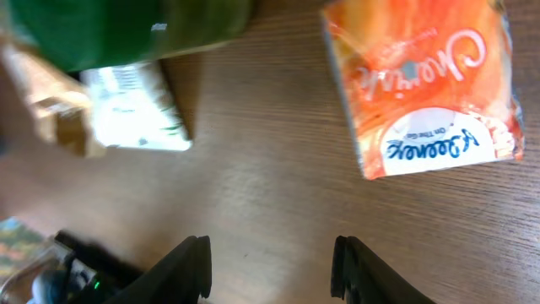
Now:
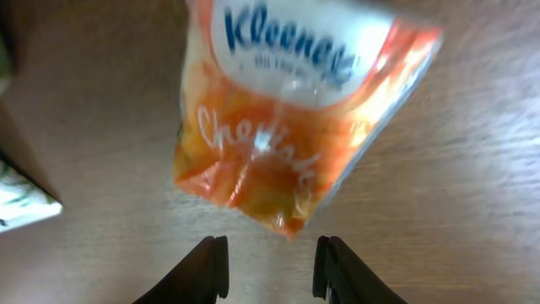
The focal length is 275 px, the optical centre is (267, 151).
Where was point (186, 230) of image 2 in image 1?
[293, 201]
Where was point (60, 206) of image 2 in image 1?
[191, 144]
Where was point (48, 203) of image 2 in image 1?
[186, 139]
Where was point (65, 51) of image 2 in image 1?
[288, 35]
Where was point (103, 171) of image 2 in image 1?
[251, 131]
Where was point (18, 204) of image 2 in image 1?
[168, 132]
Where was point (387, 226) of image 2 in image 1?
[488, 260]
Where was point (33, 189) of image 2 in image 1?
[182, 124]
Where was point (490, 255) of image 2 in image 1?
out of view
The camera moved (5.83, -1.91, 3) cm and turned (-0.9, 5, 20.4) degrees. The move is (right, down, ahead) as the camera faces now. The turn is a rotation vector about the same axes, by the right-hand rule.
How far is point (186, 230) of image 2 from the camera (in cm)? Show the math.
Same point in image 1: (293, 201)
Lens distortion: small
With the camera's turn undone = (293, 201) rotated by (0.9, -5, -20.4) degrees = (284, 188)
Parallax in x = 284 − 186 = 98 px
Pixels from centre = 284 − 267 = 17 px
Depth = (focal length × move right − pixels from centre × move ahead) / parallax = (275 × 5.83 − 17 × 3) / 98 = (1603.25 − 51) / 98 = 1552.25 / 98 = 15.8 cm
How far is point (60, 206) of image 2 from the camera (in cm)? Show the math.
Same point in image 1: (191, 144)
Lens distortion: small
With the camera's turn undone = (191, 144) rotated by (0.9, -5, -20.4) degrees = (167, 172)
Parallax in x = 167 − 60 = 107 px
Pixels from centre = 167 − 267 = -100 px
Depth = (focal length × move right − pixels from centre × move ahead) / parallax = (275 × 5.83 − (-100) × 3) / 107 = (1603.25 − (-300)) / 107 = 1903.25 / 107 = 17.8 cm
